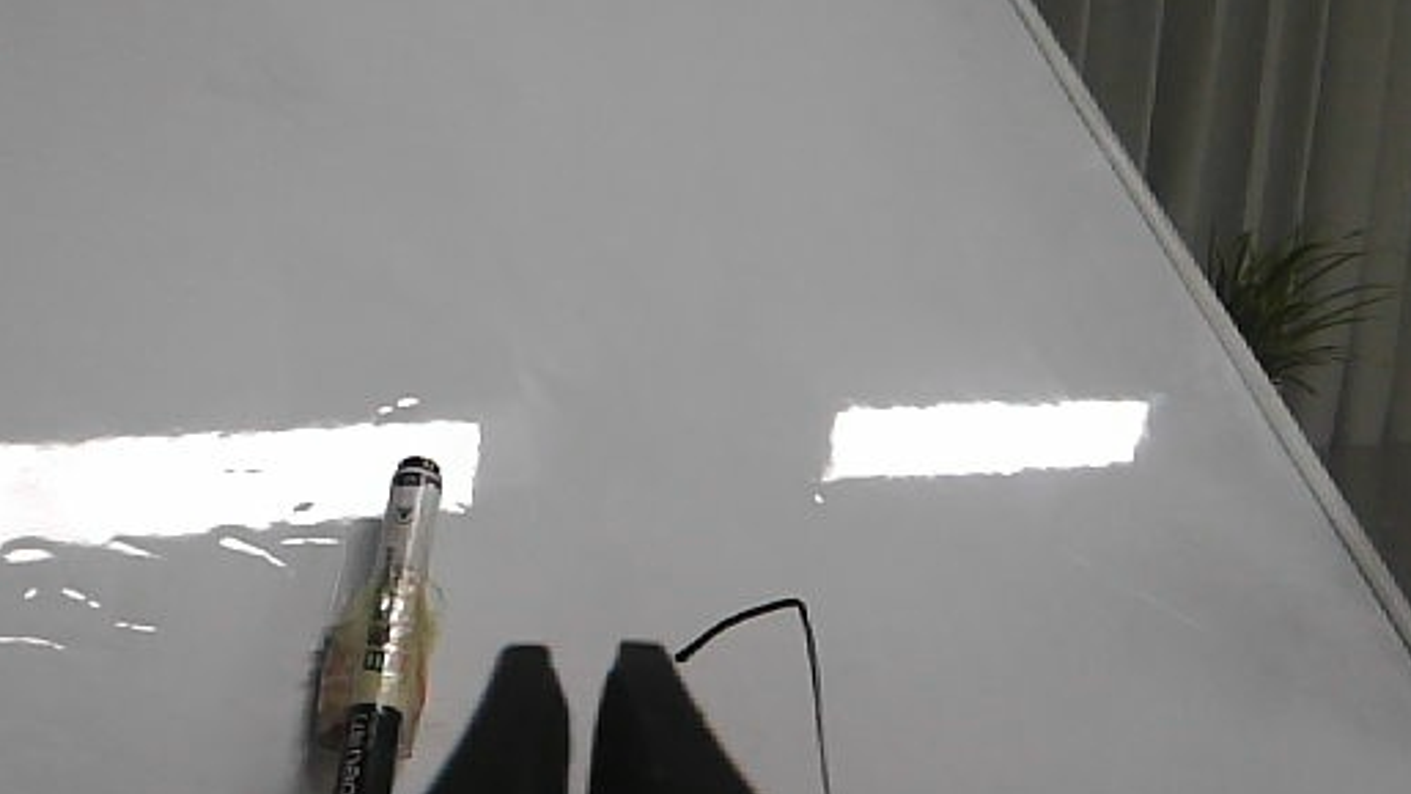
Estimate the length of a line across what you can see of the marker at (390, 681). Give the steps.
True size ≈ 1.9 cm
Edge pixels: (352, 674), (422, 688)
Size in pixels = √((422 − 352)² + (688 − 674)²) = 71 px
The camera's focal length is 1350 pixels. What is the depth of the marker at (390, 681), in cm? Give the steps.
Depth = focal length × true size ÷ size in pixels = 1350 × 1.9 ÷ 71 = 36.1 cm
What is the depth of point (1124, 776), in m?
0.502
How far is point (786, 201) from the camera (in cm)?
60.2
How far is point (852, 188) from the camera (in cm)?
63.1
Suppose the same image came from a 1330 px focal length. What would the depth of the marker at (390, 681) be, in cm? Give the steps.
Depth = focal length × true size ÷ size in pixels = 1330 × 1.9 ÷ 71 = 35.6 cm
